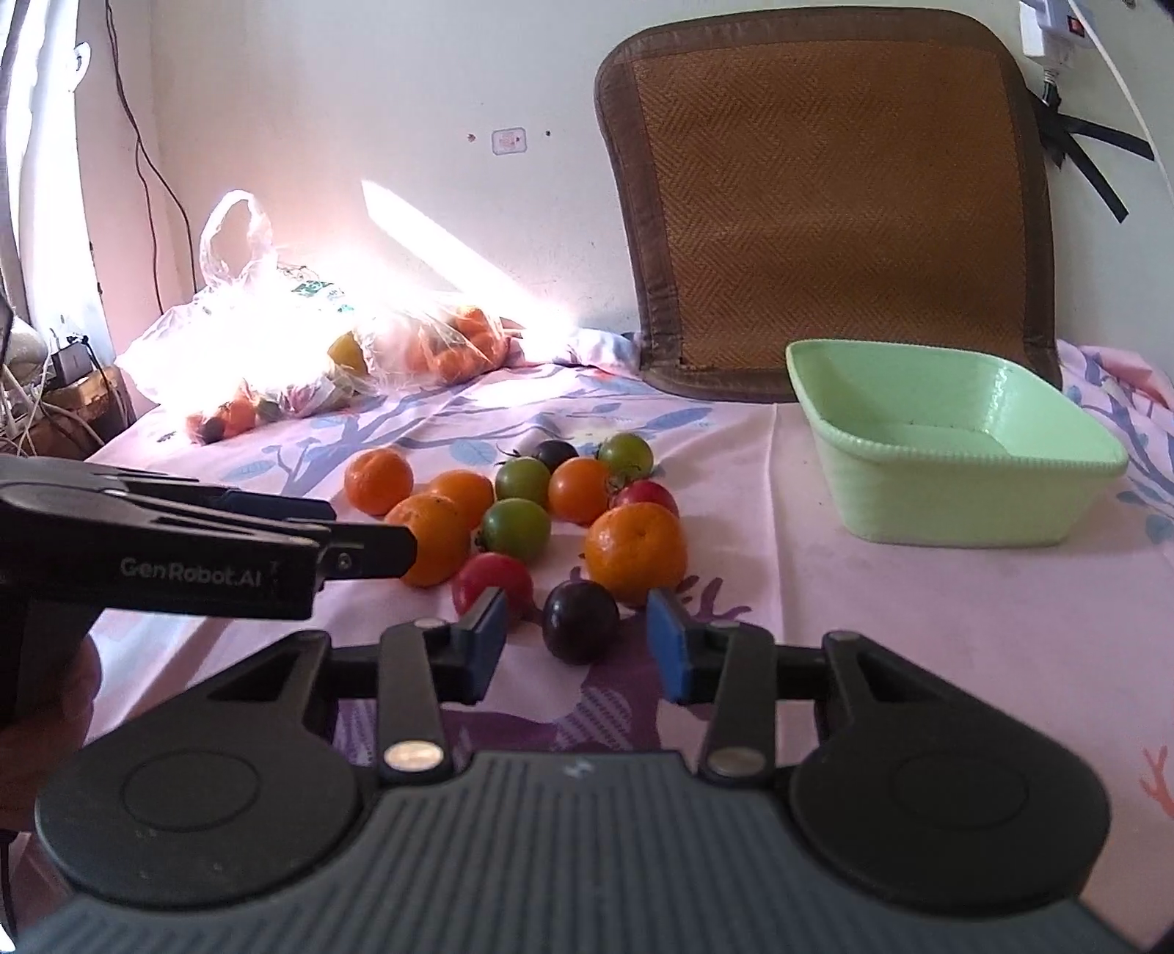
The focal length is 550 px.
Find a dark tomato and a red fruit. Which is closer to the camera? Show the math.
Dark tomato: pixel (580, 614), depth ~ 17.8 cm
Red fruit: pixel (642, 488), depth ~ 23.4 cm
Comparison: 17.8 < 23.4
Closer: dark tomato
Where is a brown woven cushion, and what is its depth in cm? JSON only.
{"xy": [841, 170], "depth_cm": 35.4}
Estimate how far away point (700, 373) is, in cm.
41.8
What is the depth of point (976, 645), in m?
0.16
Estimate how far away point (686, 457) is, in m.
0.30
